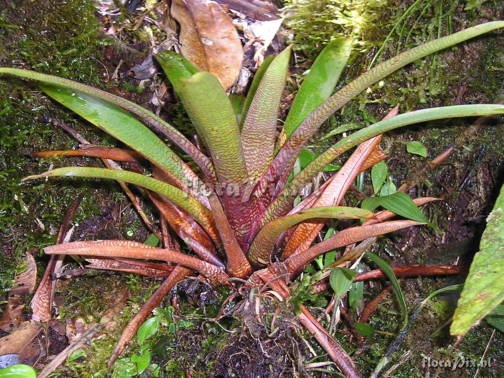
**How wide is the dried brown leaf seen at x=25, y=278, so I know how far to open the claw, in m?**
0.025 m.

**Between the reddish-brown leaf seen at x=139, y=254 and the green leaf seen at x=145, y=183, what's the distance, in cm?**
8.8 cm.

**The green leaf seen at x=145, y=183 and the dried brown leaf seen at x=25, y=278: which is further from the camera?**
The dried brown leaf.

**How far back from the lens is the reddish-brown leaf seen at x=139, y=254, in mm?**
420 mm.

